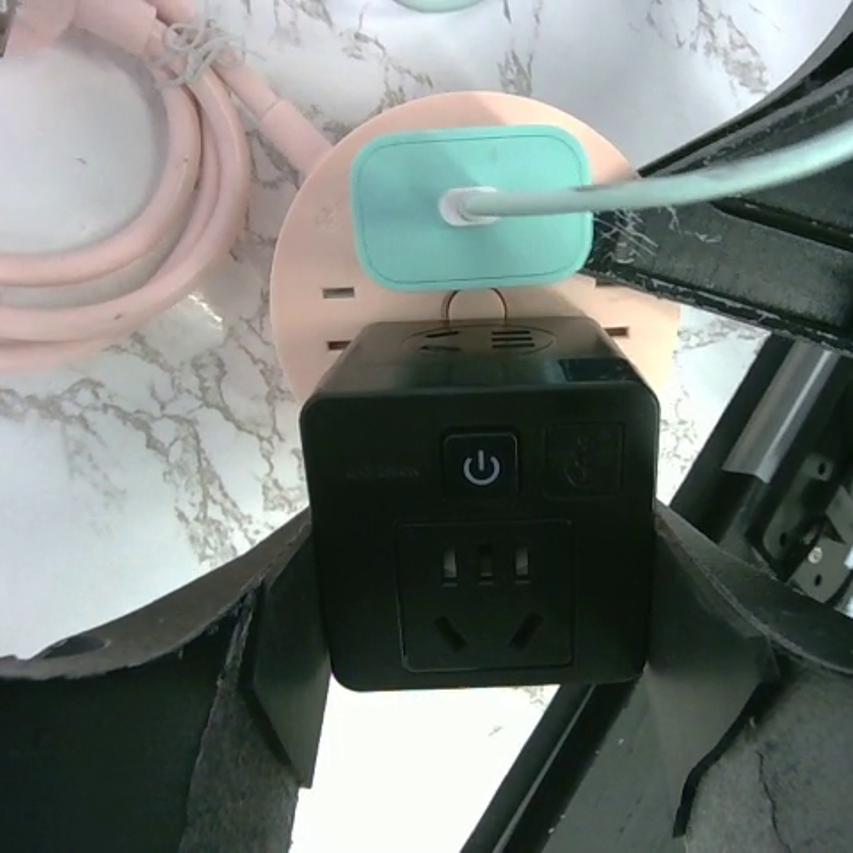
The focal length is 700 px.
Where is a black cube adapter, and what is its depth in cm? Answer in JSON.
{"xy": [480, 454], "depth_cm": 11.2}
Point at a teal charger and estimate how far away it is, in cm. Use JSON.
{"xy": [409, 249], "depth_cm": 13.9}
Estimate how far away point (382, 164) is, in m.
0.14
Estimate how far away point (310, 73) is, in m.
0.19
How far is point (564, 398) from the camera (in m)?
0.11
